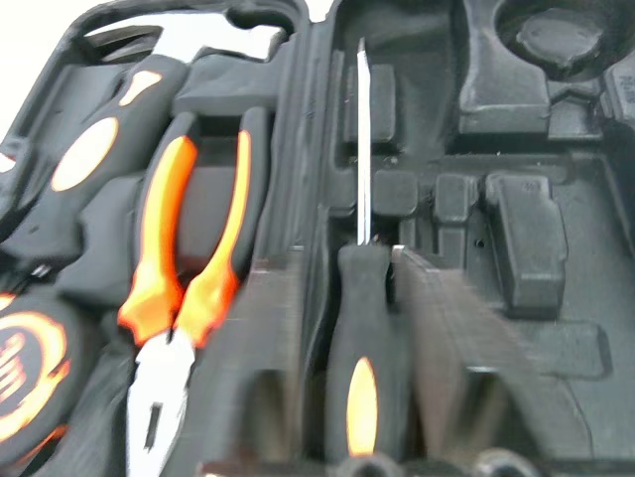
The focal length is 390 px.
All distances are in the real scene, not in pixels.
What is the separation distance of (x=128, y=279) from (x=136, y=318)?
19 millimetres

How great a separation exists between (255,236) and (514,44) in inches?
5.83

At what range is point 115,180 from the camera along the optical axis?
16.4 centimetres

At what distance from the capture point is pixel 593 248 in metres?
0.143

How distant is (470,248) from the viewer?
141 millimetres

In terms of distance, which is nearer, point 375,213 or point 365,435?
point 365,435

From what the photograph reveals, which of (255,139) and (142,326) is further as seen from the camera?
(255,139)

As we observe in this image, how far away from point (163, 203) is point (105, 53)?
0.124 m

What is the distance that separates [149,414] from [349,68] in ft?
0.541

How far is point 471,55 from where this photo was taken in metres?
0.169

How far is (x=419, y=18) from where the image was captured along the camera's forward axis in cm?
19.6

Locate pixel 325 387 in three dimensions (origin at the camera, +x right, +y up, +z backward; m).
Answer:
(0.003, -0.046, -0.121)

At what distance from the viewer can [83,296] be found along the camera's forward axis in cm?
14.6

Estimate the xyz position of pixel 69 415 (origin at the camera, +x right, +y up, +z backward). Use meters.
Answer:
(-0.083, -0.060, -0.131)

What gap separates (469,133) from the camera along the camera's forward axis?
0.158 meters

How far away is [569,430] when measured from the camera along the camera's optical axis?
0.080 meters

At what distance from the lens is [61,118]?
0.634ft

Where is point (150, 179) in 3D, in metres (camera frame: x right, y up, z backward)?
(-0.069, 0.024, -0.161)

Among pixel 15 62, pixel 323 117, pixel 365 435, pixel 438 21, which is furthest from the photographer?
pixel 15 62

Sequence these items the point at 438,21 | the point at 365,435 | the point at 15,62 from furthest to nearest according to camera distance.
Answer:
the point at 15,62 > the point at 438,21 > the point at 365,435

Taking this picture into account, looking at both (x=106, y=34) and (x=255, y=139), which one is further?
(x=106, y=34)

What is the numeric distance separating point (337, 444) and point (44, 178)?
165 mm

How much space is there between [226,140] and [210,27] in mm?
73
